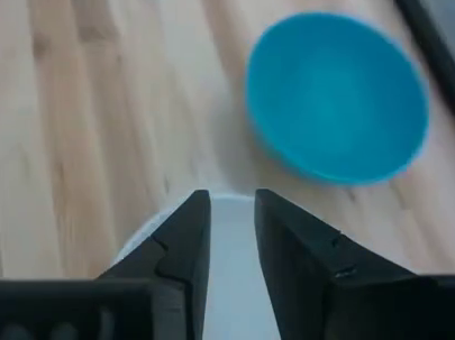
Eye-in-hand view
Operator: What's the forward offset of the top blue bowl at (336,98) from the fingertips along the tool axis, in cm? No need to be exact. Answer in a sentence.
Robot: Along the tool axis, the top blue bowl at (336,98) sits beyond the tool tip by 23 cm.
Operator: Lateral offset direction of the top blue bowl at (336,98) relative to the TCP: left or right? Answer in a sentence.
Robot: With respect to the fingers, the top blue bowl at (336,98) is located on the right.
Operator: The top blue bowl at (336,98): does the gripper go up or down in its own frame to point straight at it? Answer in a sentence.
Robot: For pointing at the top blue bowl at (336,98), the required vertical shift in the gripper frame is down.
